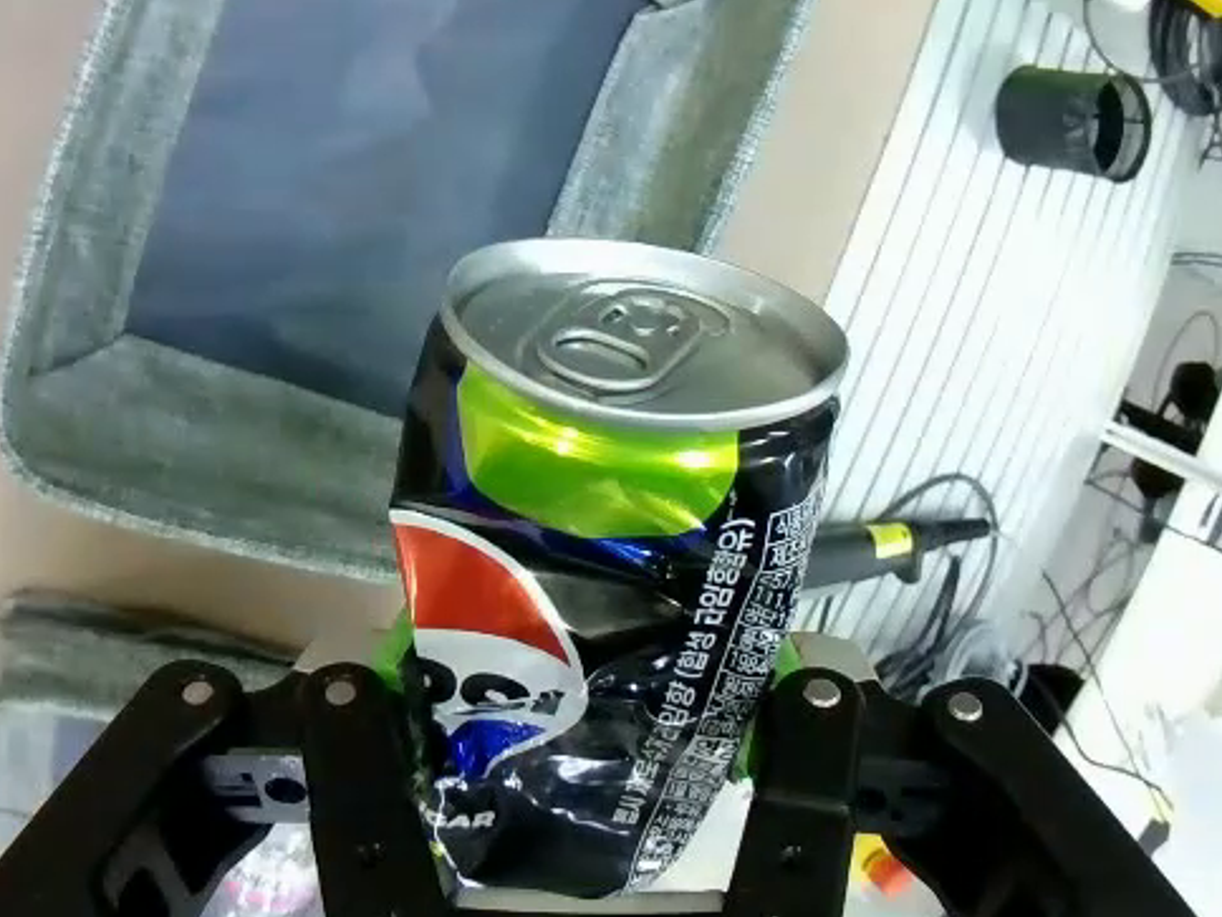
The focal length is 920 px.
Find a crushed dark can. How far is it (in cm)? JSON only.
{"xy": [619, 423], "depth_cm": 9.5}
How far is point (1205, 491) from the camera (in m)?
0.72
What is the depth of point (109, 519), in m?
0.29
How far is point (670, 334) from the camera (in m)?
0.11
